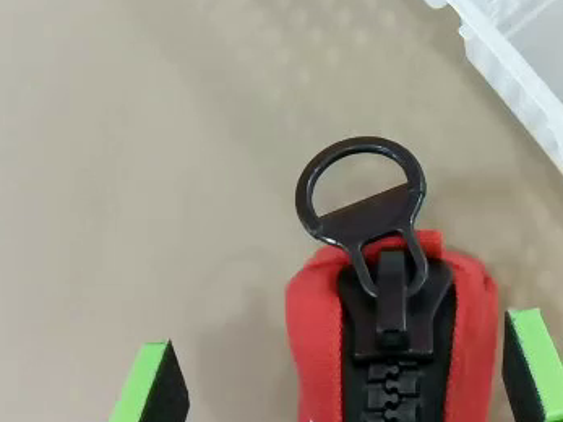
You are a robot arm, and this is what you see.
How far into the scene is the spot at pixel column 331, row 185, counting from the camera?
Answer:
Roughly 9.9 inches.
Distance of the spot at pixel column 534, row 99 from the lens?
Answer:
6.4 inches from the camera.
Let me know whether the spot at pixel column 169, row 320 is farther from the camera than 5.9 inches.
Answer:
Yep.
